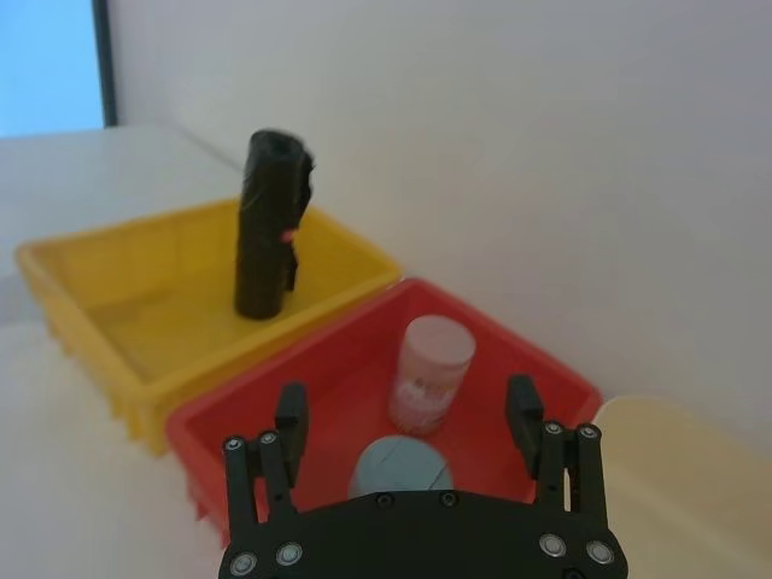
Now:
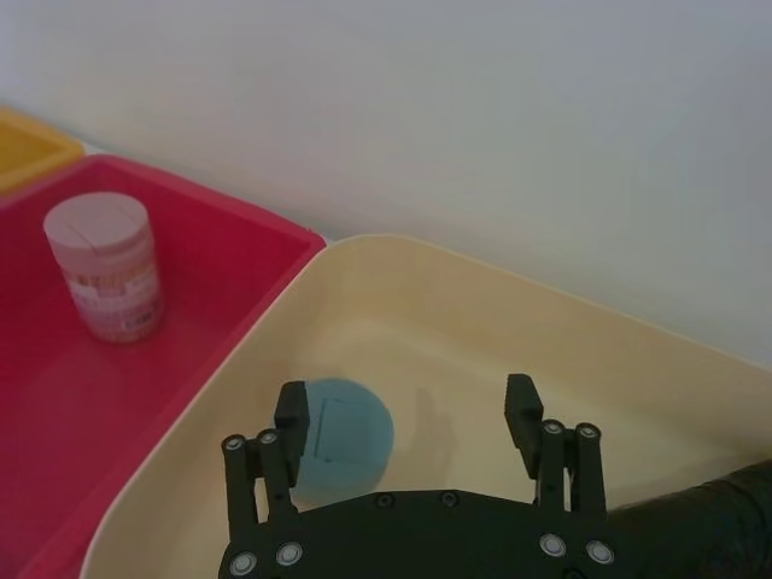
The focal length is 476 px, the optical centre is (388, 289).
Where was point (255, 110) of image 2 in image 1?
[524, 261]
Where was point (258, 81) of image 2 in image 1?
[538, 242]
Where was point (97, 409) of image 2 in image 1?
hidden
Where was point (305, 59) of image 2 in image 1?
[590, 238]
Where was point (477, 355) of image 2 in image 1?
[709, 530]
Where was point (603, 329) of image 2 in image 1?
out of view
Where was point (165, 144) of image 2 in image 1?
[429, 266]
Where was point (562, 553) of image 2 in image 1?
on the gripper
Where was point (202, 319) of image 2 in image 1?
[468, 428]
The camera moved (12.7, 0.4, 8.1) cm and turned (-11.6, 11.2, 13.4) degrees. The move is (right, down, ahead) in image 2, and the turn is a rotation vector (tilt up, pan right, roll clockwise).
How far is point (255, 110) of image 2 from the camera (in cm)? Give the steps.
Match in image 1: (524, 261)
Lens distortion: small
With the camera's turn undone = (524, 261) rotated by (11.6, -11.2, -13.4) degrees = (410, 144)
Shift in x = 410 - 255 = 155 px
Pixels from centre = 410 - 388 = 22 px
Depth = (focal length × move right - pixels from centre × move ahead) / shift = (476 × 12.7 - 22 × 8.1) / 155 = (6045.2 - 178.2) / 155 = 5867 / 155 = 37.9 cm
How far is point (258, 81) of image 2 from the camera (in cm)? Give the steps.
Match in image 1: (538, 242)
Lens distortion: small
With the camera's turn undone = (538, 242) rotated by (11.6, -11.2, -13.4) degrees = (419, 122)
Shift in x = 419 - 258 = 161 px
Pixels from centre = 419 - 388 = 31 px
Depth = (focal length × move right - pixels from centre × move ahead) / shift = (476 × 12.7 - 31 × 8.1) / 161 = (6045.2 - 251.1) / 161 = 5794.1 / 161 = 36.0 cm
